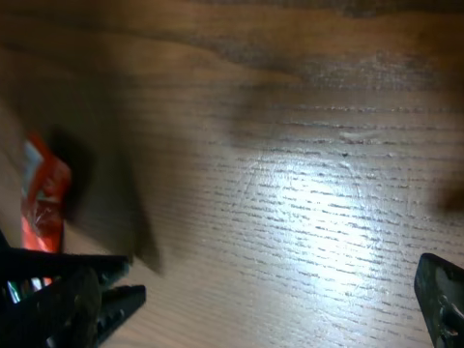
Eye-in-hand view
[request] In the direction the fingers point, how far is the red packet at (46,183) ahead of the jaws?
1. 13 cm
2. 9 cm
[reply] 2
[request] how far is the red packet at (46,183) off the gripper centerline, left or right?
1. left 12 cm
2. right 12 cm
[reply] 1
